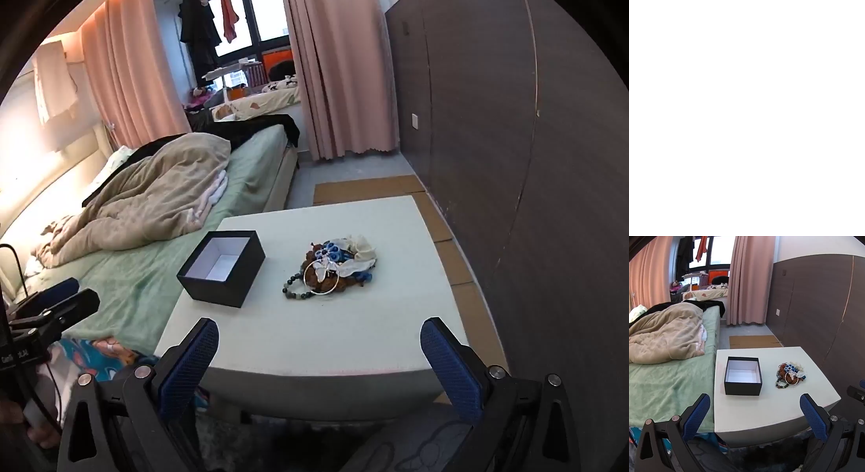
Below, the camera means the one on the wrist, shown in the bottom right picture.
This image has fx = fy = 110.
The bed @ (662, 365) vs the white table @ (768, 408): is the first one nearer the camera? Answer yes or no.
No
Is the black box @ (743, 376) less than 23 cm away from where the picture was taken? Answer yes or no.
No
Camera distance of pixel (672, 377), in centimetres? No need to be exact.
35
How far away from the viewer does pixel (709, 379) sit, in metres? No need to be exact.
0.37
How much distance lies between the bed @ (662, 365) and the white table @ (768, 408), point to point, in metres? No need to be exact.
0.46
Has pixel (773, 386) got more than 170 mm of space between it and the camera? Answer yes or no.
Yes
